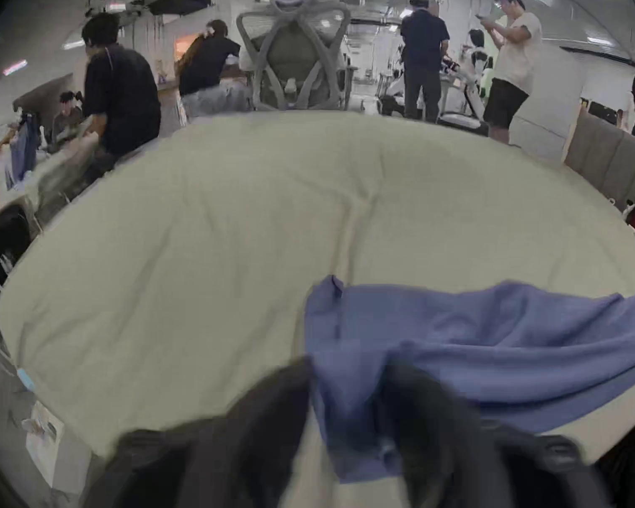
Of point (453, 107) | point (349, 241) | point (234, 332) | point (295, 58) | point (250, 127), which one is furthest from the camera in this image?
point (453, 107)

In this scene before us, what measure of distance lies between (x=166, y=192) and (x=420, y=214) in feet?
1.53

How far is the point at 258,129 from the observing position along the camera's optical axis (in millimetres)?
721

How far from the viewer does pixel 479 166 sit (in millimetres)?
510

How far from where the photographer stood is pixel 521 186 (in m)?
0.44

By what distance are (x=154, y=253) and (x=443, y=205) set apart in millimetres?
435

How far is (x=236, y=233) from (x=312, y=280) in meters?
0.13

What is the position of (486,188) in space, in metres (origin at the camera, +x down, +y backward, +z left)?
(-0.145, -0.410, -0.357)

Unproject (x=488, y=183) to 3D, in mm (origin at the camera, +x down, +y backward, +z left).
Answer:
(-165, -429, -381)

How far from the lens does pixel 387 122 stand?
31.90 inches

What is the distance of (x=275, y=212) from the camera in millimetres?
331

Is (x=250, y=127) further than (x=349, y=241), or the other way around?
(x=250, y=127)

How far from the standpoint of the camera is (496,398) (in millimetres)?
104

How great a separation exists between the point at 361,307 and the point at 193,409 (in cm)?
15.6

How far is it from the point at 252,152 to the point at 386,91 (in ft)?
11.54

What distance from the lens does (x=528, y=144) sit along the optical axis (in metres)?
2.06

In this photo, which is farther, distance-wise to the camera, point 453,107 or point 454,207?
point 453,107

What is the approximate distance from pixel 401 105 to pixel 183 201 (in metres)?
3.57

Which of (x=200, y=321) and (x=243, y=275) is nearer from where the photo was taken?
(x=200, y=321)

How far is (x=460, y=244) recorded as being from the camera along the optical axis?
10.80 inches

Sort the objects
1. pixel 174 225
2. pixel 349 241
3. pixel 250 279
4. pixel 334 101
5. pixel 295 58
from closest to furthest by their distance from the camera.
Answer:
pixel 250 279 < pixel 349 241 < pixel 174 225 < pixel 295 58 < pixel 334 101

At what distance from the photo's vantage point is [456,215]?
327 millimetres

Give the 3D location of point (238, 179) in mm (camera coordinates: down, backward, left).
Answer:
(-138, -420, 150)
